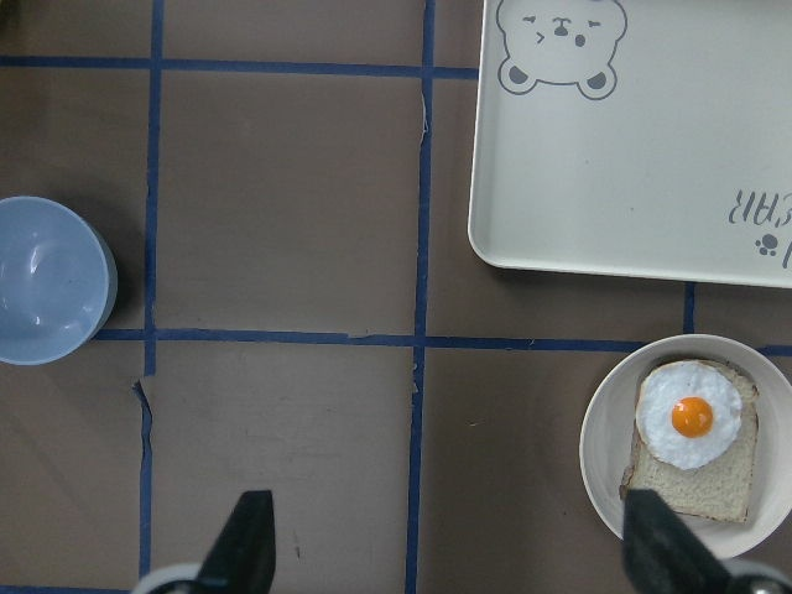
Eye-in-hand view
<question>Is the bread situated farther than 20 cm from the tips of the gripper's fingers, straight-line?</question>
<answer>Yep</answer>
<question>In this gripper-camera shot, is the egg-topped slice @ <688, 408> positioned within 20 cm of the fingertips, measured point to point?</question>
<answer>Nope</answer>
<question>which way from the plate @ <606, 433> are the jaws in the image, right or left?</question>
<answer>left</answer>
